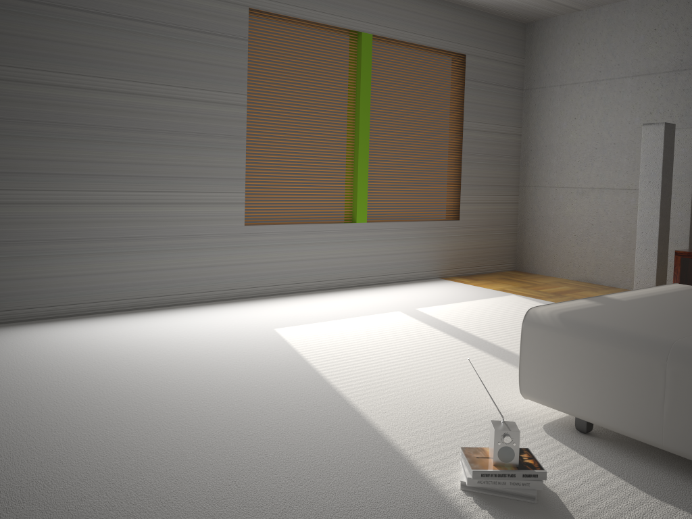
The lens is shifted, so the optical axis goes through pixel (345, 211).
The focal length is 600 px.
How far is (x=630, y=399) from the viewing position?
2.40 m

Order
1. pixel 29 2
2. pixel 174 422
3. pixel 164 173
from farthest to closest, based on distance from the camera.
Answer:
pixel 164 173
pixel 29 2
pixel 174 422

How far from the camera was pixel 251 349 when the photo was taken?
3839 mm

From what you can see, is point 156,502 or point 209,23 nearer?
point 156,502

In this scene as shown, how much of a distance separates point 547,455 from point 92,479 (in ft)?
5.78

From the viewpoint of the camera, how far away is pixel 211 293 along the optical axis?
5219 millimetres

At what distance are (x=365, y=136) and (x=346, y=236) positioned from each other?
1.04m

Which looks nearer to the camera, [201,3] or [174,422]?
[174,422]

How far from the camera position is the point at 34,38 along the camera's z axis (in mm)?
4292

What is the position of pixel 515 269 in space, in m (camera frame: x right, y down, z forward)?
(2.18, 0.75, 7.71)

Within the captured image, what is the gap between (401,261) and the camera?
6531 millimetres

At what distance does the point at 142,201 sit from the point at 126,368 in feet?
5.83

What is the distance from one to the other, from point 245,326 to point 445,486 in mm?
2520

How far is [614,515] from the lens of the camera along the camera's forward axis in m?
2.01

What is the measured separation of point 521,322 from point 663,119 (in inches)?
117

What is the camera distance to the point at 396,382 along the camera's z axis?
3.28 meters

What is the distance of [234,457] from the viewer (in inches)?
92.3

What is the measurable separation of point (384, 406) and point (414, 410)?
147mm

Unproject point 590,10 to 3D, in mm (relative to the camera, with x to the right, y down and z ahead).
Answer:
(2799, -2306, 6845)

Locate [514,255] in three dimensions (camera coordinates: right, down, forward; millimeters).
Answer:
(2168, 558, 7680)

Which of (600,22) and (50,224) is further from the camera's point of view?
(600,22)

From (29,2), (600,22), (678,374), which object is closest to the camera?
(678,374)

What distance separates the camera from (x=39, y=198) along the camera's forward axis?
4375 mm
